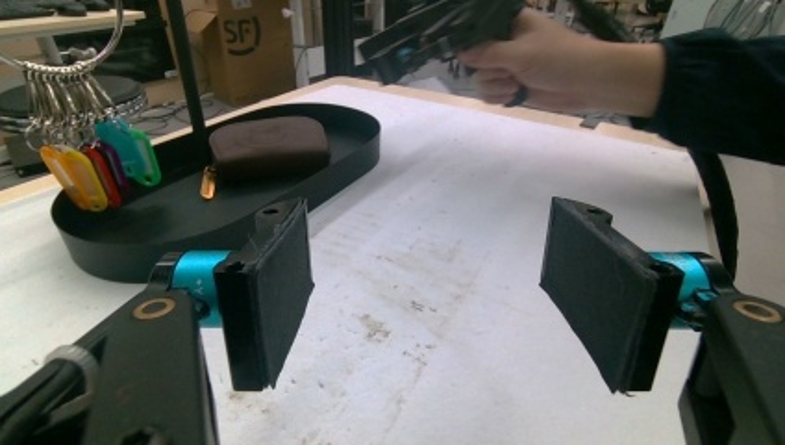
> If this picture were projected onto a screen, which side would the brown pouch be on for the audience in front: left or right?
left
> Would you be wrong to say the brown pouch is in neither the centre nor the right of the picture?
no
